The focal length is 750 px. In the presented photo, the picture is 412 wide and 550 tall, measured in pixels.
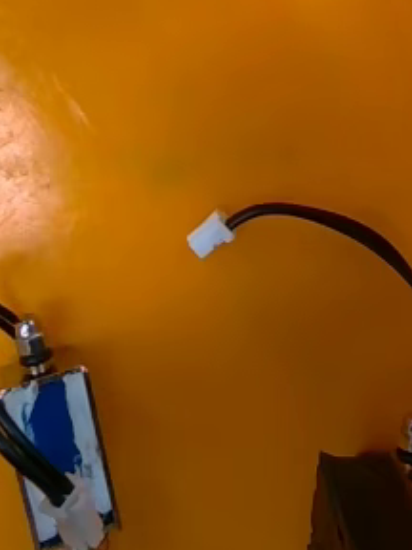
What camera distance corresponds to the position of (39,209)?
141mm

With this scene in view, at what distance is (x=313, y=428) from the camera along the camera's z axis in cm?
15.6

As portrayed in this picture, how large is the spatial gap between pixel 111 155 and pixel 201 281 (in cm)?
3.0

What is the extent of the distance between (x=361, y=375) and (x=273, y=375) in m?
0.017

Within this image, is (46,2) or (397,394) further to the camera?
(397,394)

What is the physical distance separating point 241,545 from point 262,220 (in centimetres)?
6.4

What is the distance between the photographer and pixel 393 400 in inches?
6.19

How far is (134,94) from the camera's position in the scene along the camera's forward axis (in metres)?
0.139

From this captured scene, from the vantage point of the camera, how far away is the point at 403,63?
0.145 m

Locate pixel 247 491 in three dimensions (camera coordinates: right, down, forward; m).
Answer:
(0.008, 0.041, 0.157)

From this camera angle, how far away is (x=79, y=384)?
5.31 inches

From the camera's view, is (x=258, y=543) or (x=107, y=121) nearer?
(x=107, y=121)

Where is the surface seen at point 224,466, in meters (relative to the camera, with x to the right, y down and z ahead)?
(0.003, 0.036, 0.156)

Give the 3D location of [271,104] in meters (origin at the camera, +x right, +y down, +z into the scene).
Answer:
(0.013, -0.033, 0.143)

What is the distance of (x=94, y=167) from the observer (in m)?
0.141

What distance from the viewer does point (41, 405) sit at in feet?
0.441

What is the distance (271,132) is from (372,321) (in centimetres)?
4.2

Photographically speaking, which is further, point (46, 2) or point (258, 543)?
point (258, 543)

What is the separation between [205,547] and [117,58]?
96 mm

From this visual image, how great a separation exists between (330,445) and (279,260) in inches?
1.49

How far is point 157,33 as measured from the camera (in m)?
0.137
